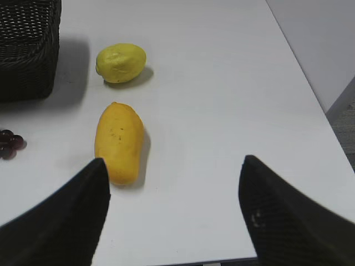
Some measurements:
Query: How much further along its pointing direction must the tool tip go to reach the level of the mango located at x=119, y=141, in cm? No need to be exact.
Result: 20 cm
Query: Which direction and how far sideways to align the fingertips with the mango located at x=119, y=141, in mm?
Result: 67 mm to the left
